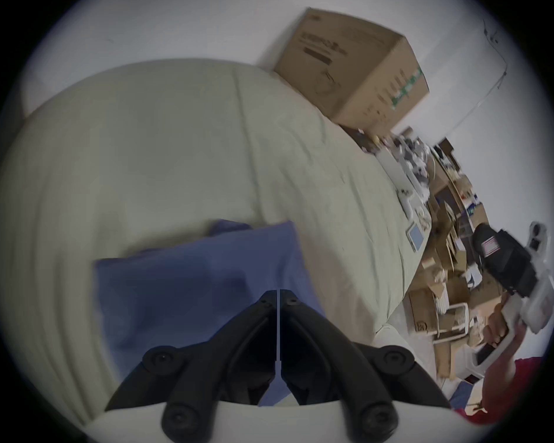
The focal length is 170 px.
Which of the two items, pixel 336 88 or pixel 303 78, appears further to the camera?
pixel 303 78

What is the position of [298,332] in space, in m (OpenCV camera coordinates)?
(0.010, 0.052, 0.066)

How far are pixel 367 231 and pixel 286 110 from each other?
401mm

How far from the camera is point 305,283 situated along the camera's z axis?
0.198 meters

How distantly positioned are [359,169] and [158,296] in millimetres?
525

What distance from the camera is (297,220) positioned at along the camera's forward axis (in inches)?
9.47

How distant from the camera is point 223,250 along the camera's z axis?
16.1 centimetres

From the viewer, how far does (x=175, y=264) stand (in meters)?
0.137

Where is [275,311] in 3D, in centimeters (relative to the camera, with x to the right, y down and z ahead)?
(-0.1, 4.8, 8.2)

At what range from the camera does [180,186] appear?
0.186 metres

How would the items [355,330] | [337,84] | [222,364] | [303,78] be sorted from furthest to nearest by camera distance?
[303,78], [337,84], [355,330], [222,364]

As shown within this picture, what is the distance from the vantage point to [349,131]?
1.981 ft

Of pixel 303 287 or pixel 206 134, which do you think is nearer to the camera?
pixel 303 287

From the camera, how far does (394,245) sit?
0.345m

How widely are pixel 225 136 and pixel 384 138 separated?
0.998m

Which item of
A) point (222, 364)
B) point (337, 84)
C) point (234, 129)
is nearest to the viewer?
point (222, 364)

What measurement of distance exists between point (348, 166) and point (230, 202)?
344 mm

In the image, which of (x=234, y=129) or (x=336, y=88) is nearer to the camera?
(x=234, y=129)

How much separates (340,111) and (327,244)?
1.873 feet

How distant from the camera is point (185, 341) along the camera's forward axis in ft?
0.369

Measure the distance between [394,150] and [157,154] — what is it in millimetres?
788

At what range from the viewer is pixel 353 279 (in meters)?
0.240

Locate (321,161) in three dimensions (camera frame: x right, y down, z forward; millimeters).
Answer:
(101, -137, 354)
